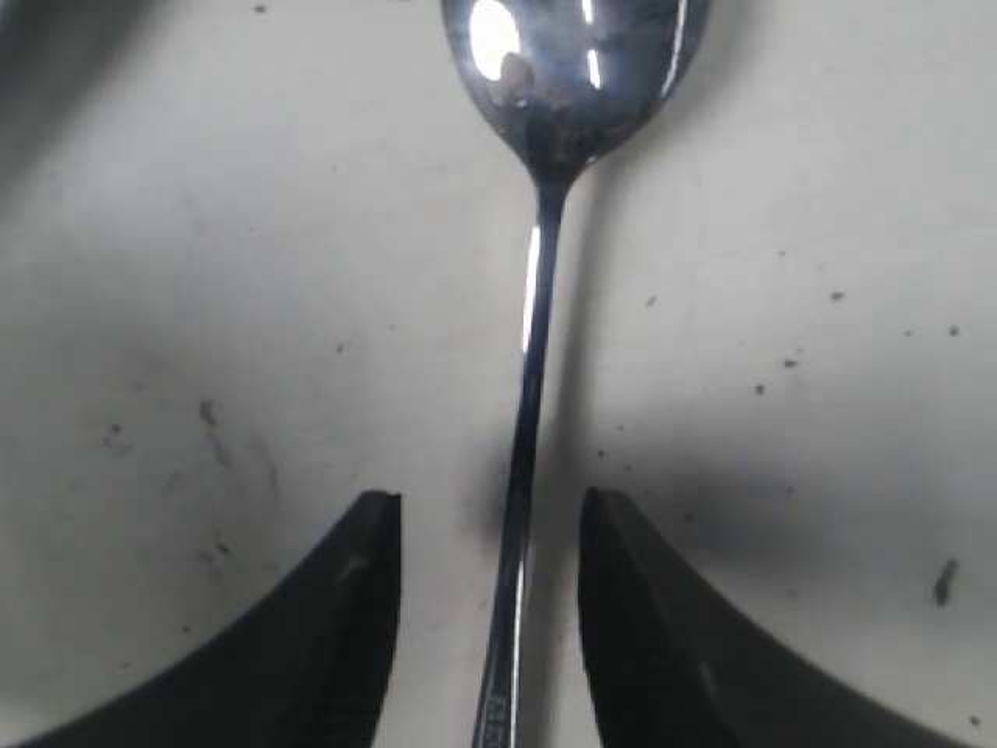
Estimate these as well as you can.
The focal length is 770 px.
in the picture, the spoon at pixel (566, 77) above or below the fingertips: above
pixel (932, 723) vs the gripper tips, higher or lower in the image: lower
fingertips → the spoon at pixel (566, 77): 7.1 centimetres
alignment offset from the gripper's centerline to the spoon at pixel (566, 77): 1.0 centimetres right, 6.9 centimetres up
